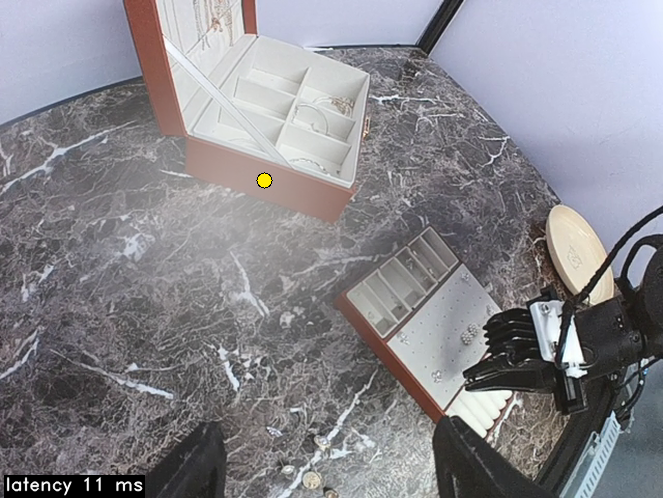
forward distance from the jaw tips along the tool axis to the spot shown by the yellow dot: 28.2 centimetres
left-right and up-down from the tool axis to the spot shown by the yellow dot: 6.2 centimetres left / 1.0 centimetres up
